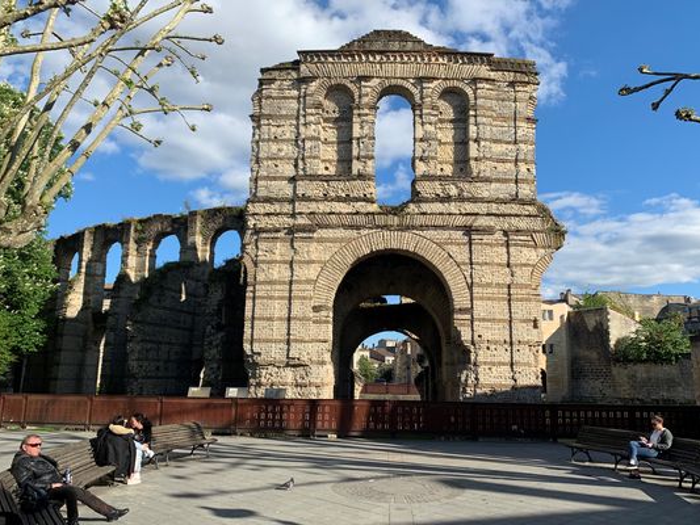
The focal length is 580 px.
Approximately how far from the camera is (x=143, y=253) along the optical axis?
2423cm

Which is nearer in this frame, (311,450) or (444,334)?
(311,450)

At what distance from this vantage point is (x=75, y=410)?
1404cm

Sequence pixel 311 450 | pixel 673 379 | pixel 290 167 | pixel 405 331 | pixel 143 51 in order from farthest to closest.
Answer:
pixel 673 379 → pixel 405 331 → pixel 290 167 → pixel 311 450 → pixel 143 51

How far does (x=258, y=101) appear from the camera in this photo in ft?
54.6

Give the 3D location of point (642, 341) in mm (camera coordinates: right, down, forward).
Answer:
(15596, 4227, 30667)

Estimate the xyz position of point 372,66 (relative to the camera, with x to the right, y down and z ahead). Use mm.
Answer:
(640, -5591, 16583)

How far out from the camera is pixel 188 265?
22498 mm

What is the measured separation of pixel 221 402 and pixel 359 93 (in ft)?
29.8

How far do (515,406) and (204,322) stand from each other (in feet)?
42.6

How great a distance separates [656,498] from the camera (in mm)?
7053

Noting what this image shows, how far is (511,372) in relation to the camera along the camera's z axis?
49.2ft

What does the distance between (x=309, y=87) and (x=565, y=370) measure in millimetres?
25228

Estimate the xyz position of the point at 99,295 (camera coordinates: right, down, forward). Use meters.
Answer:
(-10.97, 1.46, 25.79)

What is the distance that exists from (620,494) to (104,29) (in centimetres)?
795

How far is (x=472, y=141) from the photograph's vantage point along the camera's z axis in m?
16.1

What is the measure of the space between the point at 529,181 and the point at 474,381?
223 inches

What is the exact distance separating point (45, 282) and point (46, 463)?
1770cm

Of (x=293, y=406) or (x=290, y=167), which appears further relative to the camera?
(x=290, y=167)

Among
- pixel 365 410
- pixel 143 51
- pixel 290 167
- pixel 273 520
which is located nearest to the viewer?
pixel 273 520

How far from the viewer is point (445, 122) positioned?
54.2ft

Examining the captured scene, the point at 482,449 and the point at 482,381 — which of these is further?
the point at 482,381

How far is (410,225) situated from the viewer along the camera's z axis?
621 inches
